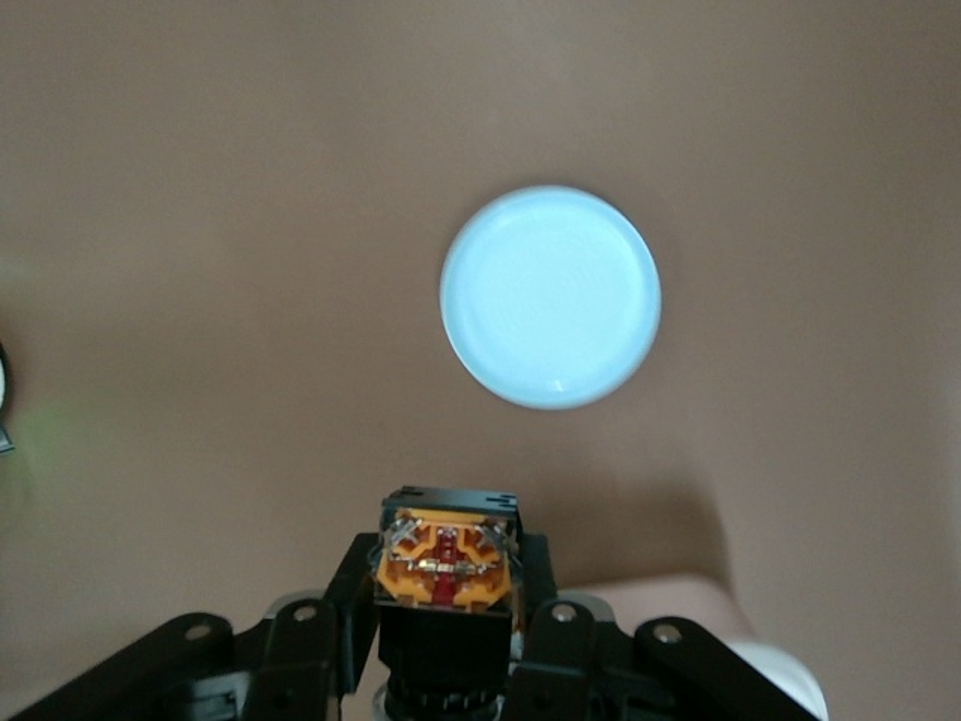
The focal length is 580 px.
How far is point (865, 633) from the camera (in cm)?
56.1
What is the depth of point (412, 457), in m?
0.557
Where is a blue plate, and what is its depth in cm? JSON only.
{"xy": [548, 281], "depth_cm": 50.6}
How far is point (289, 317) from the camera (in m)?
0.536
